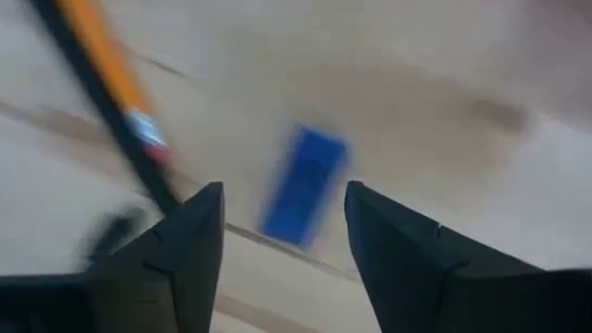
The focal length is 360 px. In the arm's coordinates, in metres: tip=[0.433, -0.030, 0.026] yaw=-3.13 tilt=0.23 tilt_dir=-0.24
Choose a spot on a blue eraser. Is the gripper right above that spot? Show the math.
Blue eraser: pixel (317, 158)
Going straight down, the gripper lands at: (304, 166)
Error right in the picture ≈ 0.004 m
Error up in the picture ≈ 0.004 m
Picture right, in the arm's axes = (cos(yaw), sin(yaw)) = (cos(-3.13), sin(-3.13)) = (-1.000, -0.012)
Picture up, in the arm's axes = (-sin(yaw), cos(yaw)) = (0.012, -1.000)
Move = error right * picture right + error up * picture up = 0.004 * (-1.000, -0.012) + 0.004 * (0.012, -1.000) = (-0.004, -0.004) m
Goal = tip + move = (0.433, -0.030) + (-0.004, -0.004) = (0.429, -0.034) m
Distance to move = sqrt((-0.004)^2 + (-0.004)^2) = 0.006 m
Lined up (within 0.02 m)? 0.006 < 0.02, so yes
